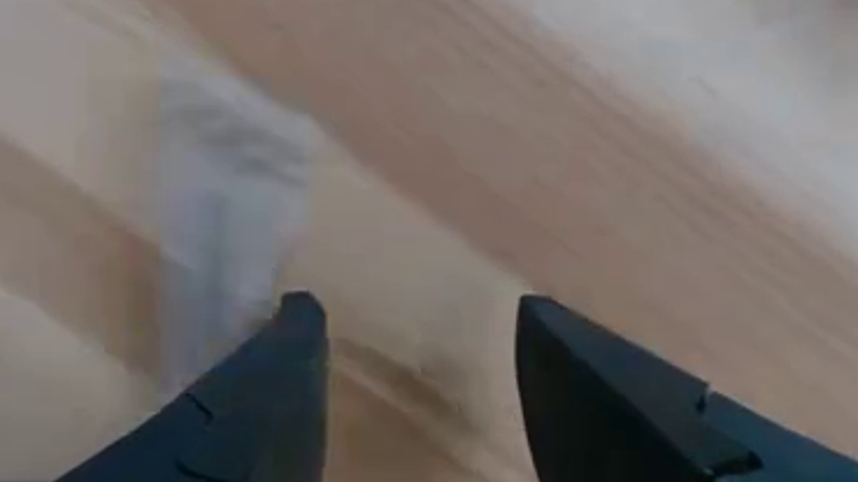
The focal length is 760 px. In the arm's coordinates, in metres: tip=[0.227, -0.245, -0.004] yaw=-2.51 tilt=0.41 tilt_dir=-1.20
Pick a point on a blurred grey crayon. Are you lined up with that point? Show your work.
Blurred grey crayon: pixel (224, 222)
Where the gripper would land: (424, 321)
Offset right in the picture ≈ -0.030 m
Offset up in the picture ≈ 0.015 m
Picture right, in the arm's axes = (cos(yaw), sin(yaw)) = (cos(-2.51), sin(-2.51)) = (-0.807, -0.590)
Picture up, in the arm's axes = (-sin(yaw), cos(yaw)) = (0.590, -0.807)
Move = offset right × picture right + offset up × picture up = -0.030 × (-0.807, -0.590) + 0.015 × (0.590, -0.807) = (0.033, 0.006) m
New position = tip + move = (0.227, -0.245) + (0.033, 0.006) = (0.260, -0.239) m
Distance to move = √(0.033² + 0.006²) = 0.034 m
Lined up (within 0.02 m)? 0.034 ≥ 0.02, so no
